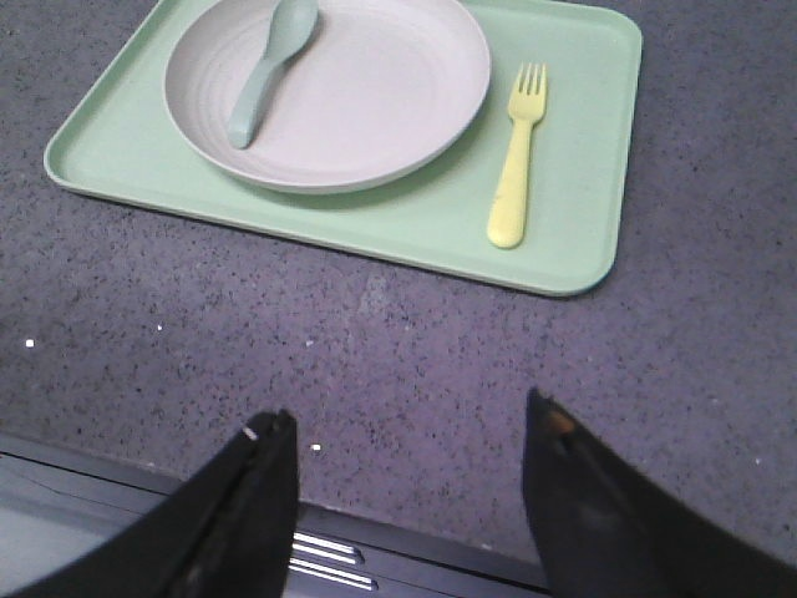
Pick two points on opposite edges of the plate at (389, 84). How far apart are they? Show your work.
Actual size ≈ 21.2 cm
Edges: (165, 97), (483, 97)
Apparent size = 483 − 165 = 318 px
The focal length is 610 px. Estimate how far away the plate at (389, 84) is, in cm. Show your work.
Distance from the camera = focal length × actual size ÷ apparent size = 610 × 21.2 ÷ 318 = 40.7 cm
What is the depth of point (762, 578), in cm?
6.2
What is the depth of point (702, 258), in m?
0.365
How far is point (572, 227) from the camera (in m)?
0.378
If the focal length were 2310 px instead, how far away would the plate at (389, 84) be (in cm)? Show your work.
Distance from the camera = focal length × actual size ÷ apparent size = 2310 × 21.2 ÷ 318 = 154.0 cm
